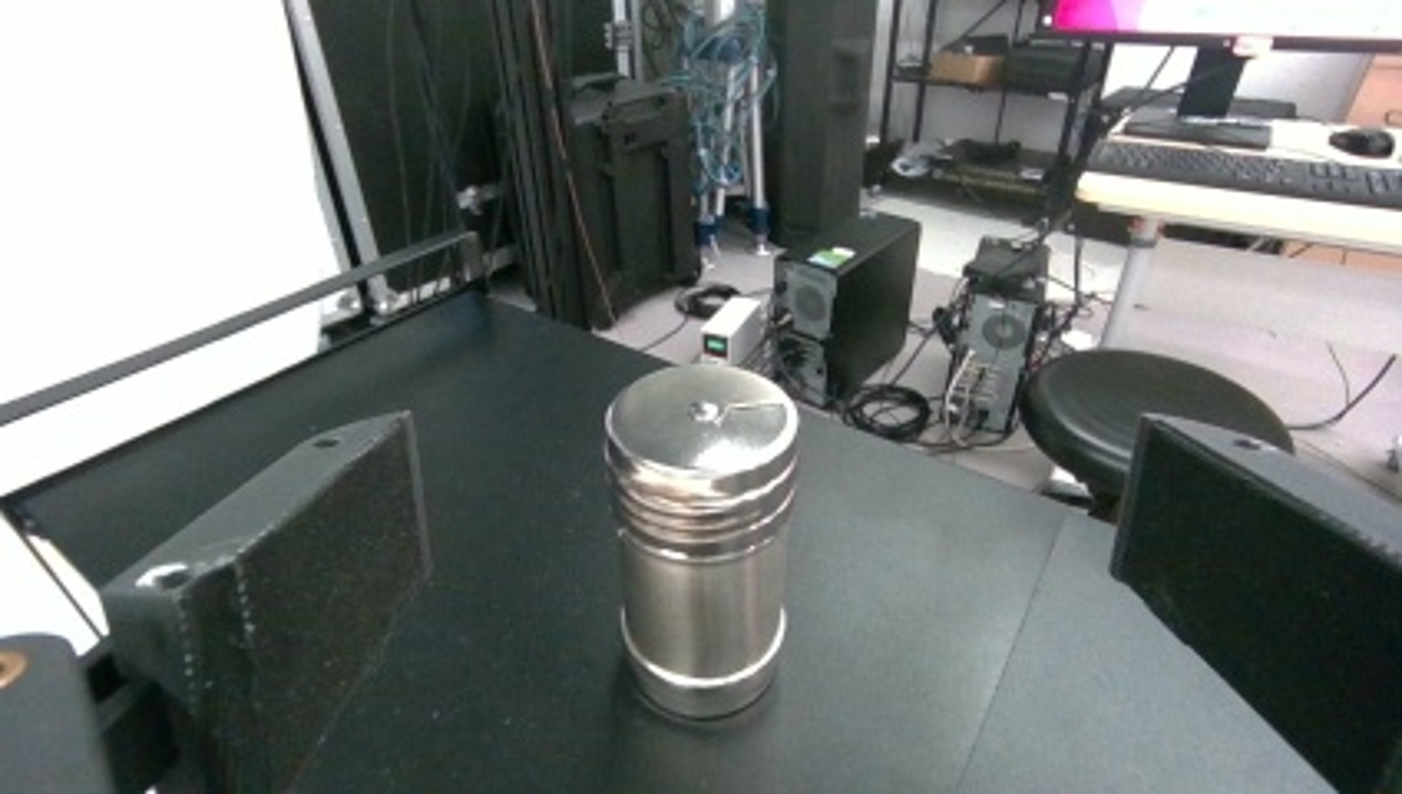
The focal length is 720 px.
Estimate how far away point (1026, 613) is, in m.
0.204
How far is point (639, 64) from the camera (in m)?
2.156
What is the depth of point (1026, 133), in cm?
276.4
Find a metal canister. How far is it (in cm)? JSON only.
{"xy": [702, 421], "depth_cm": 14.9}
